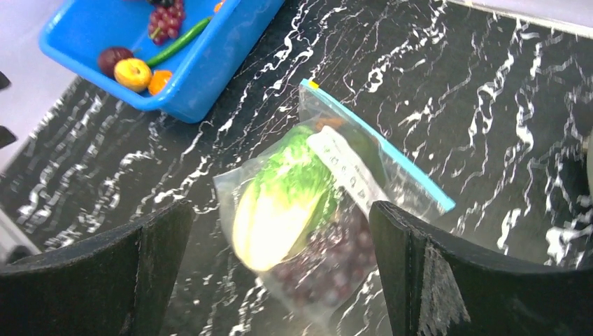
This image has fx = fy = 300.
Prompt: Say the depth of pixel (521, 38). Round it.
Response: 44 cm

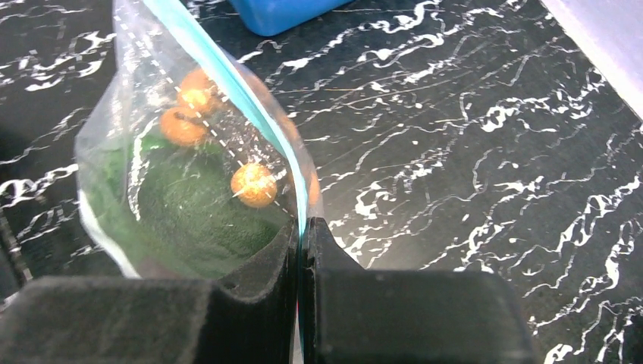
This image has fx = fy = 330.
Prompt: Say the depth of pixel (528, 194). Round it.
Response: 38 cm

